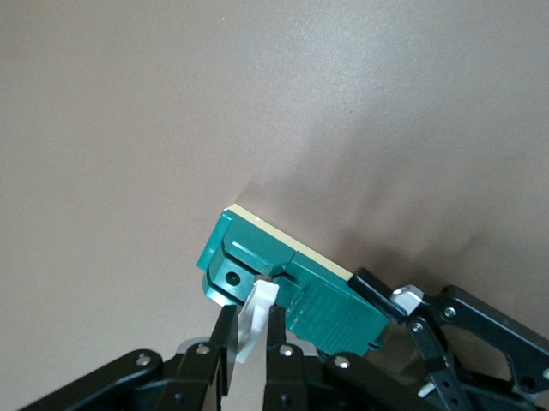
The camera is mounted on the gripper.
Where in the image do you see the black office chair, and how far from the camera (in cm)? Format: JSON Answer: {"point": null, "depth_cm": null}
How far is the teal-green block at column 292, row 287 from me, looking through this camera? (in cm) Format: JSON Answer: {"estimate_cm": 19.5}
